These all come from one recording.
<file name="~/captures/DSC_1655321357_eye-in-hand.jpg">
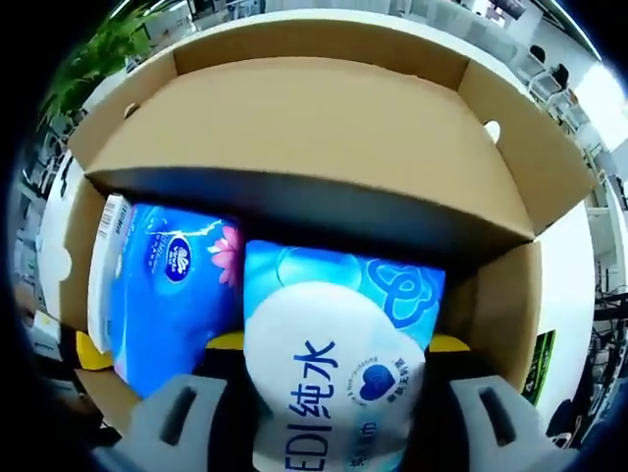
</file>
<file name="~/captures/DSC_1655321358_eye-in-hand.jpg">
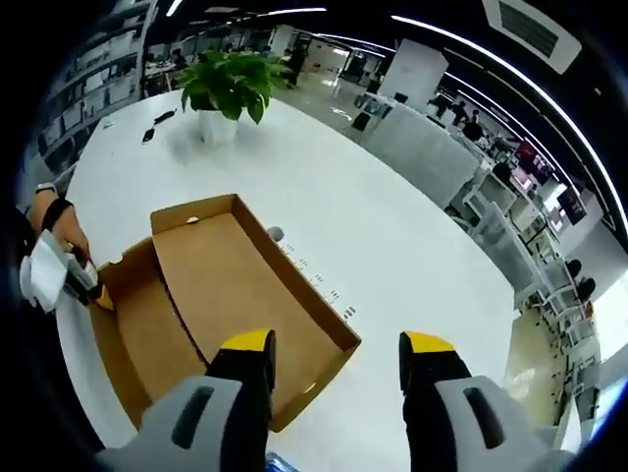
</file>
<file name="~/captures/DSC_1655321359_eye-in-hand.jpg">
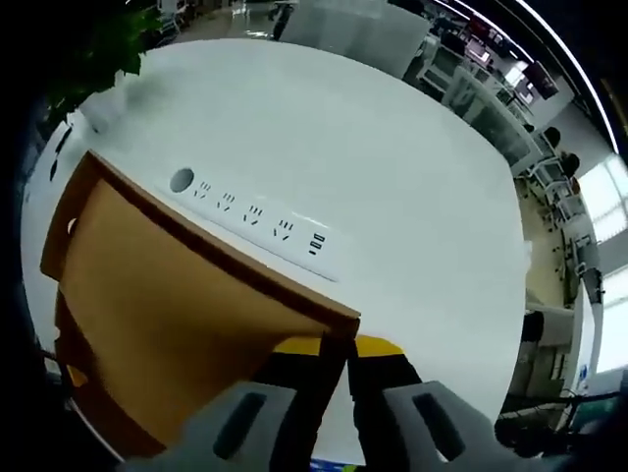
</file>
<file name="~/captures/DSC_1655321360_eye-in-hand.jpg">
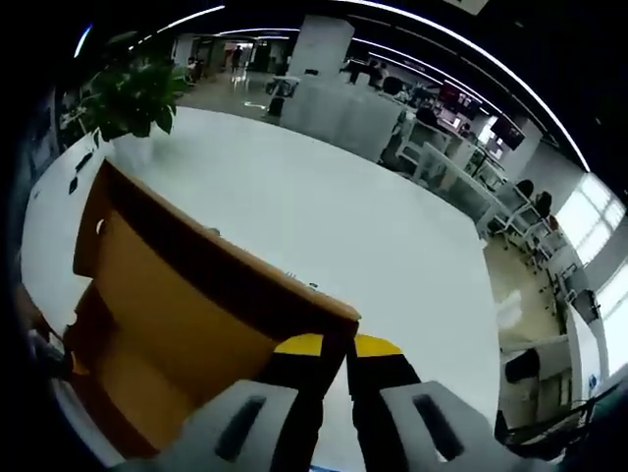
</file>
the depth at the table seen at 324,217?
~458 millimeters

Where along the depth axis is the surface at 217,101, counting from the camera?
~2896 millimeters

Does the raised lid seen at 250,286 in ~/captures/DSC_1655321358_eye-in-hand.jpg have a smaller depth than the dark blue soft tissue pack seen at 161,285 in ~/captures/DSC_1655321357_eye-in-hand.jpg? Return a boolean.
false

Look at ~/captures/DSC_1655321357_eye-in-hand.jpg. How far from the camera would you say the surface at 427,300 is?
~79 millimeters

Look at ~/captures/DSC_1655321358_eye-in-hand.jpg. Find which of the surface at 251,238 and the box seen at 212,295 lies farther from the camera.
the surface at 251,238

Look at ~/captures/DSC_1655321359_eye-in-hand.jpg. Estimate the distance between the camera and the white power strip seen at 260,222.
~241 millimeters

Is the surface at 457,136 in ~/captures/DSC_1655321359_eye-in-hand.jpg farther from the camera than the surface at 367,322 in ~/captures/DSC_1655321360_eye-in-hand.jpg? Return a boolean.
true

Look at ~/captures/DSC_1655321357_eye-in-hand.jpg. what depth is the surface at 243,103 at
~83 millimeters

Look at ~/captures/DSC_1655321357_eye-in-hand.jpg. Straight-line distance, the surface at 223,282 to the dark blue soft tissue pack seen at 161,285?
~37 millimeters

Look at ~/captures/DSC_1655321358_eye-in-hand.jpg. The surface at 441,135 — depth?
~678 millimeters

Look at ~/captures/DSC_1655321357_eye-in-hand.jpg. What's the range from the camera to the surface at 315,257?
~83 millimeters

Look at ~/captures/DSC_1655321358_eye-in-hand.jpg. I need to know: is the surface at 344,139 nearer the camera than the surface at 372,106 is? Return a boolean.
true

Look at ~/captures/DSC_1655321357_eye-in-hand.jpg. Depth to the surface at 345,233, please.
~85 millimeters

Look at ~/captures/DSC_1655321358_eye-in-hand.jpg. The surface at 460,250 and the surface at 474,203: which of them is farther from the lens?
the surface at 474,203

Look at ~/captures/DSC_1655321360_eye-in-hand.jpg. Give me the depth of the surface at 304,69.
~3595 millimeters

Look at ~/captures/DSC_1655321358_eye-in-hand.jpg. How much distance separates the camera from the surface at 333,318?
~248 millimeters

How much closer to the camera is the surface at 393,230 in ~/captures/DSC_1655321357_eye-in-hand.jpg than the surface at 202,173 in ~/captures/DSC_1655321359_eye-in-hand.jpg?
167 millimeters

